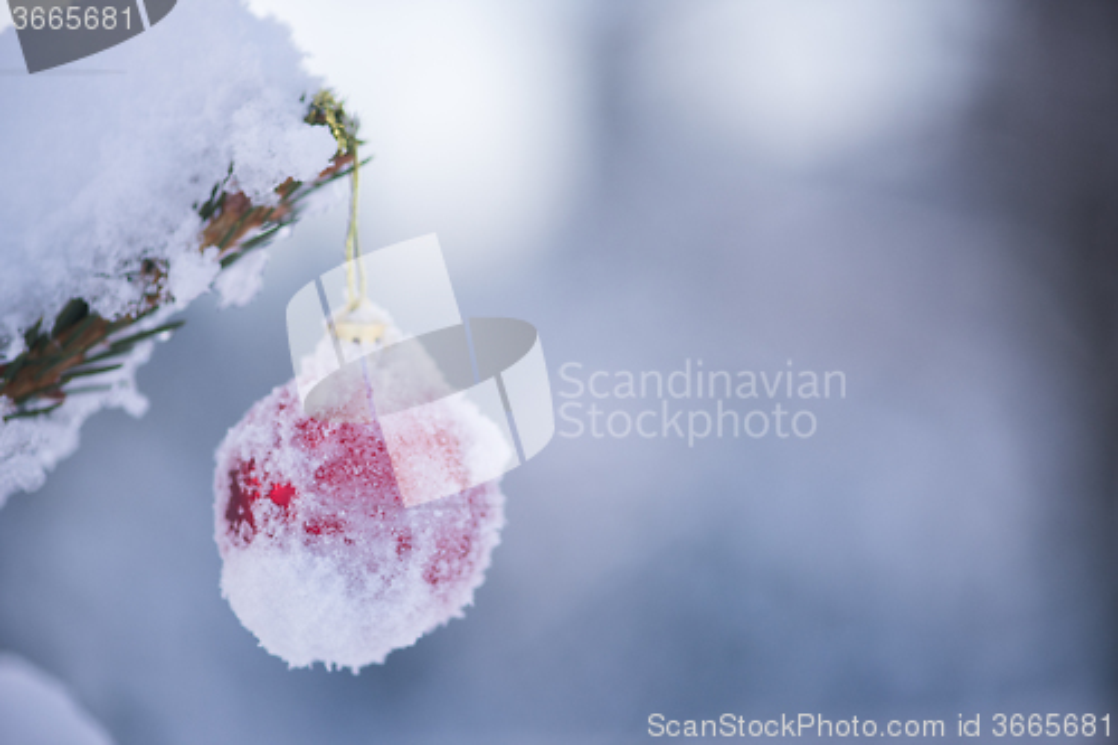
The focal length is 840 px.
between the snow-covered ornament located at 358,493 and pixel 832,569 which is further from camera pixel 832,569
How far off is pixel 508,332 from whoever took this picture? 21.5 cm
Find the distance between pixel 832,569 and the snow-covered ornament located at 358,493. 12.7 cm
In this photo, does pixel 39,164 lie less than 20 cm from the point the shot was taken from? yes
